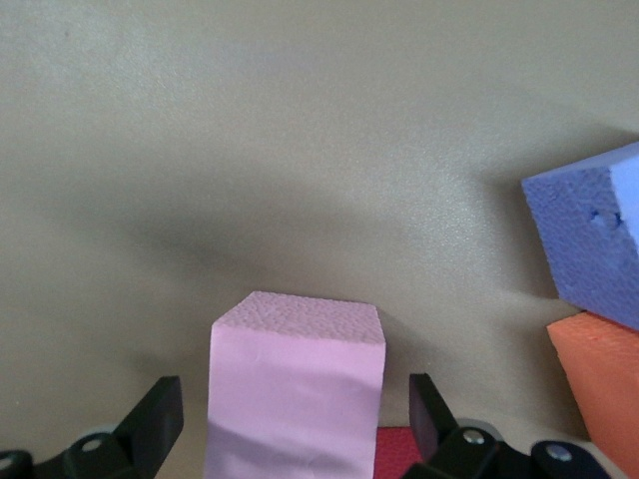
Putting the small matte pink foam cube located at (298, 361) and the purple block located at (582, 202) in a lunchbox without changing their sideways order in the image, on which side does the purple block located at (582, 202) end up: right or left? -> right
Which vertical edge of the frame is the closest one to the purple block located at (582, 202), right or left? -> right
